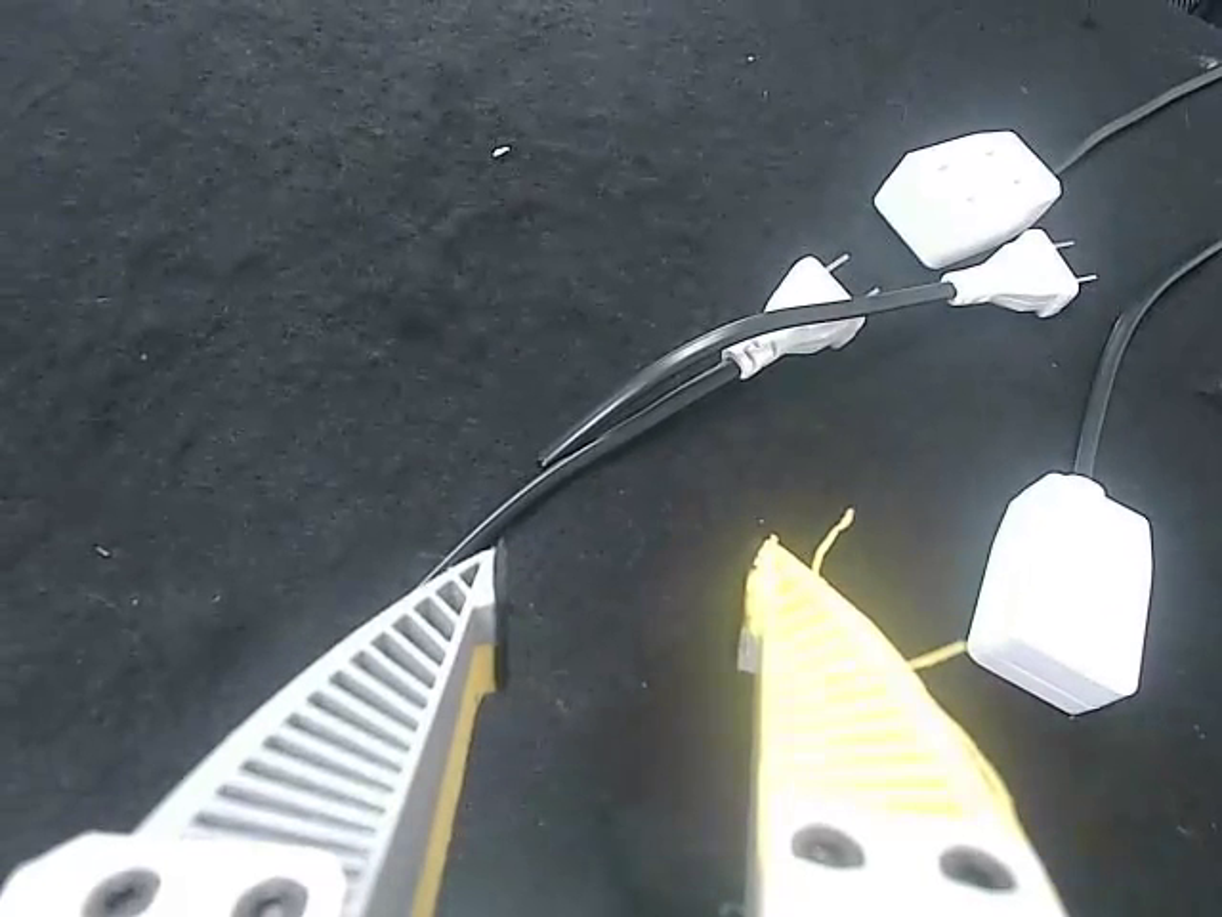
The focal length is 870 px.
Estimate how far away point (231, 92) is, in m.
0.232
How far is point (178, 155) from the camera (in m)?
0.220
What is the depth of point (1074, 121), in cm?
29.8
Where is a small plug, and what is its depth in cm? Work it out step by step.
Position in the image: (1024, 277)
Edges: (1001, 249), (1036, 315)
Span in pixels = sqrt((1036 - 1001)**2 + (315 - 249)**2) = 75 px
Real span ~ 2.2 cm
Distance = focal length * real span / span in pixels = 870 * 2.2 / 75 = 25.5 cm
